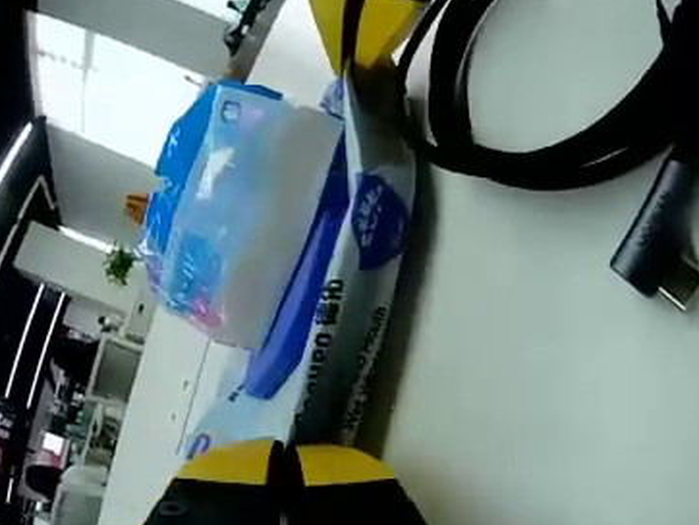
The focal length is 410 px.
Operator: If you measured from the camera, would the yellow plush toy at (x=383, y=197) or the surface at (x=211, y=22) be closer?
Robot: not in the image
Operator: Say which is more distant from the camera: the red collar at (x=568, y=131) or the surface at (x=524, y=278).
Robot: no red collar visible
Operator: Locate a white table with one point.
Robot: (x=611, y=456)
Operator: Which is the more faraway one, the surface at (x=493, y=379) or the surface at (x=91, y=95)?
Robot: the surface at (x=91, y=95)
